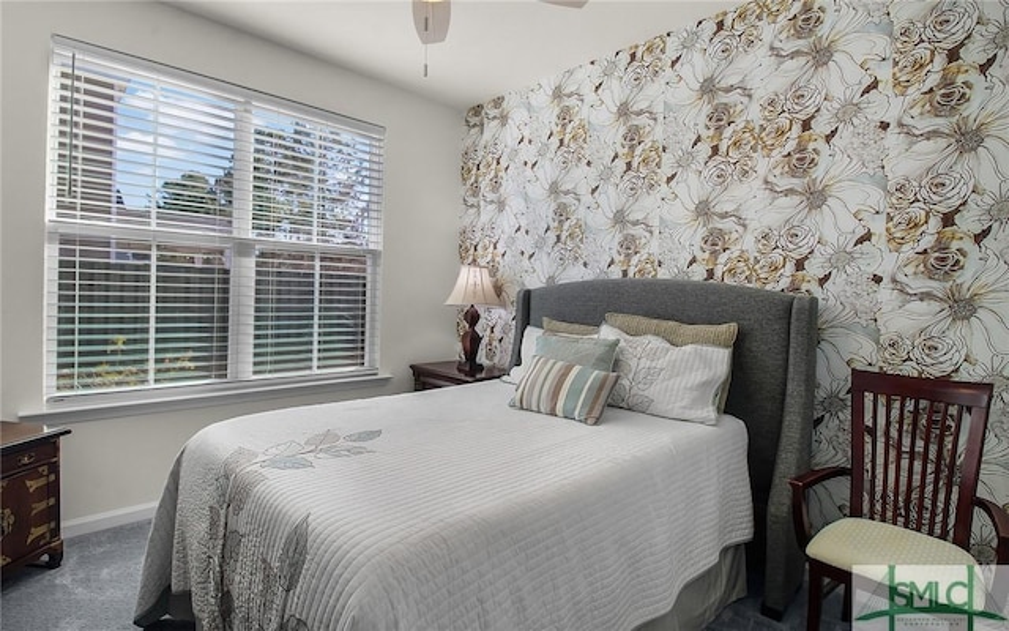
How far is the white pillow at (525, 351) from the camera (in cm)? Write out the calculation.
Opposite edges: (536, 327), (509, 384)
Physical span ≈ 36.6 cm
Span in the image = sqrt((536 - 509)^2 + (384 - 327)^2) = 63 px
Focal length ≈ 500 px
Distance = focal length * physical span / span in the image = 500 * 36.6 / 63 = 290.5 cm
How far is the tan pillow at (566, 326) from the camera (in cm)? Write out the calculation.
Opposite edges: (541, 323), (597, 333)
Physical span ≈ 32.4 cm
Span in the image = sqrt((597 - 541)^2 + (333 - 323)^2) = 57 px
Distance = focal length * physical span / span in the image = 500 * 32.4 / 57 = 284.2 cm
